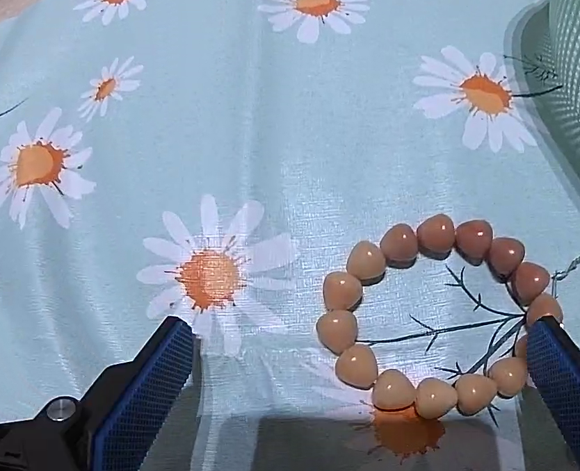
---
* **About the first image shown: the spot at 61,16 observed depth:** 8.8 inches.
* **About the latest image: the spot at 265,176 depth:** 6.0 inches.
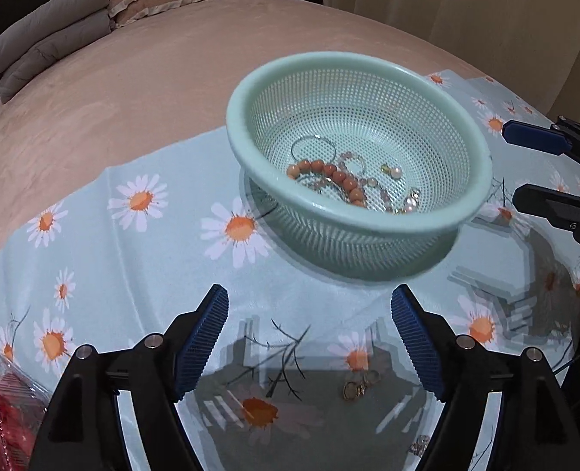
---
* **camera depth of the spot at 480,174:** 5.9 inches.
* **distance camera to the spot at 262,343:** 6.4 inches.
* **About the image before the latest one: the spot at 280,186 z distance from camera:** 5.9 inches.
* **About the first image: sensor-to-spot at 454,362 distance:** 4.7 inches.
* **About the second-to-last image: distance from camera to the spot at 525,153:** 5.8 inches.
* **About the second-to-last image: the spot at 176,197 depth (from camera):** 6.0 inches.
